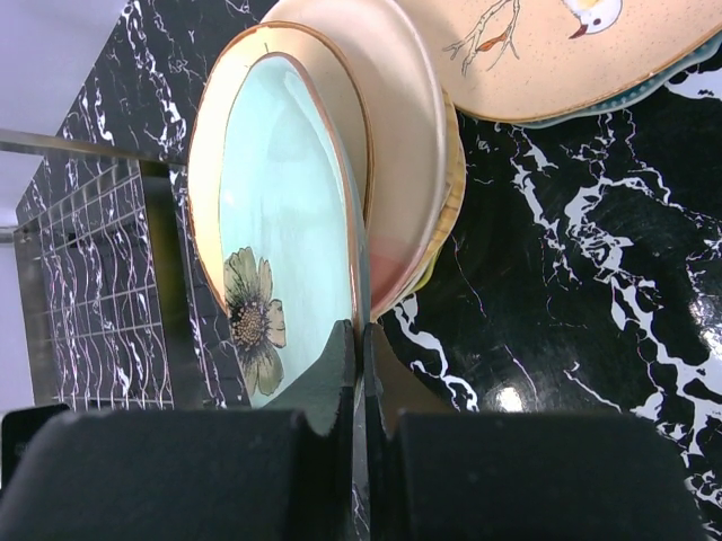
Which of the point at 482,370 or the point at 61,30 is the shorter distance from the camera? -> The point at 482,370.
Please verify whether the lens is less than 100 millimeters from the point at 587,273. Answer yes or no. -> No.
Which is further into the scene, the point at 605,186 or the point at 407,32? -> The point at 605,186.
